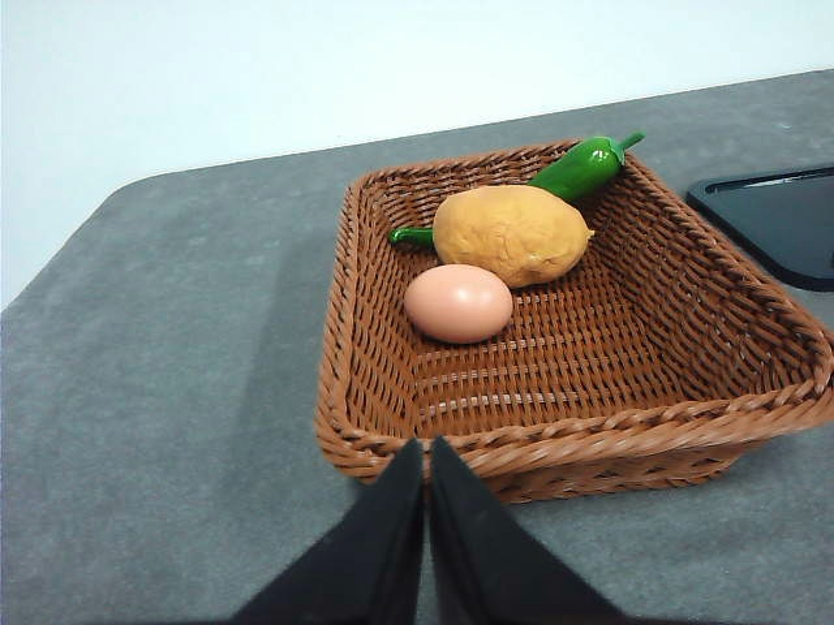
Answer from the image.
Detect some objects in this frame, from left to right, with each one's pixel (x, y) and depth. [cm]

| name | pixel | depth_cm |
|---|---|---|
| green pepper | [422, 237] | 40.2 |
| pink egg | [452, 304] | 30.7 |
| yellow potato-shaped object | [524, 235] | 33.3 |
| green pepper | [587, 166] | 37.8 |
| brown wicker basket | [665, 356] | 30.0 |
| black tray | [783, 219] | 41.9 |

